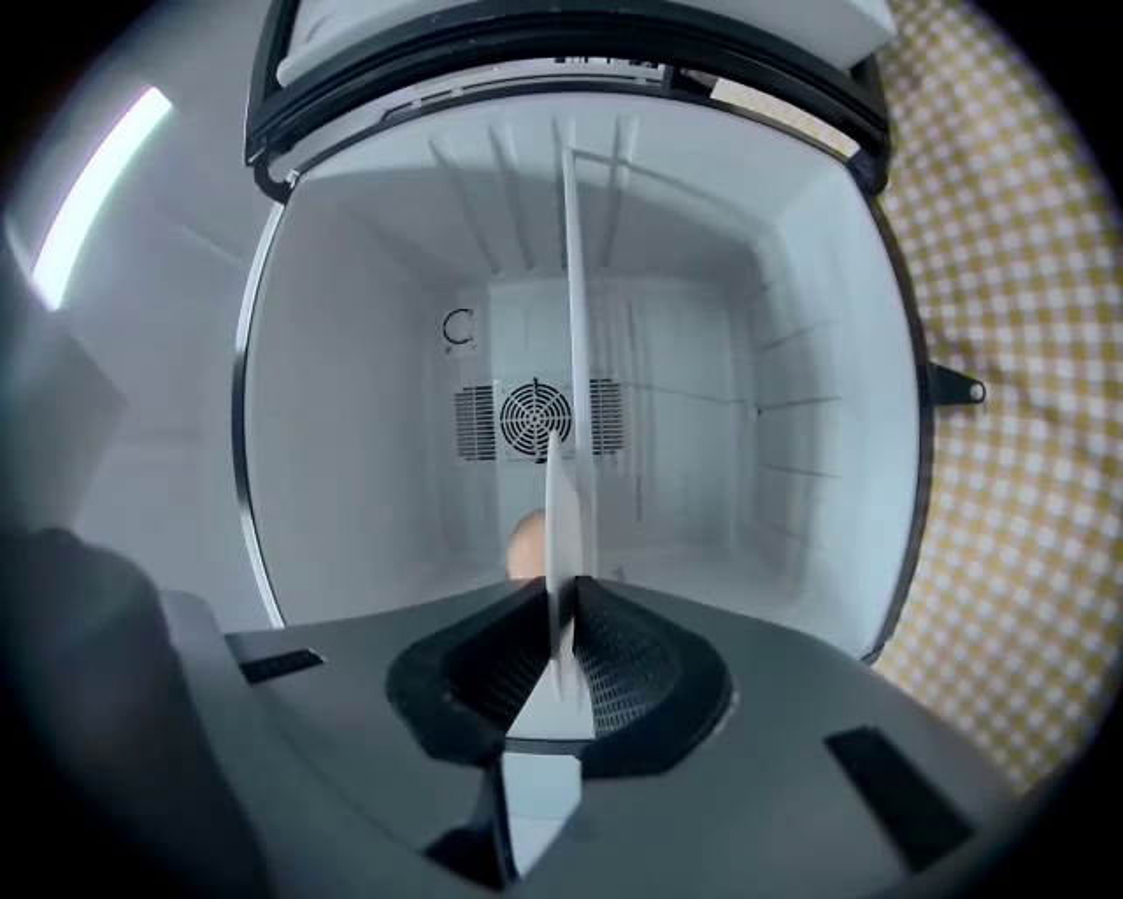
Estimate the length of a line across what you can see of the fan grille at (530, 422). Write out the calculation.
Real size ~ 8.1 cm
Opposite edges: (509, 444), (560, 393)
Apparent size = sqrt((560 - 509)**2 + (444 - 393)**2) = 72 px
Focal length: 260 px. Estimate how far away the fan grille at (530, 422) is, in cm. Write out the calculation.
Depth = focal length * real size / apparent size = 260 * 8.1 / 72 = 29.2 cm
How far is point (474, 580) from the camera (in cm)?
27.3
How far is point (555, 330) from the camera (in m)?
0.291
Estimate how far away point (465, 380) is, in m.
0.302
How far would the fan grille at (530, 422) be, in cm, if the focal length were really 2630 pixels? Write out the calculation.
Depth = focal length * real size / apparent size = 2630 * 8.1 / 72 = 295.9 cm
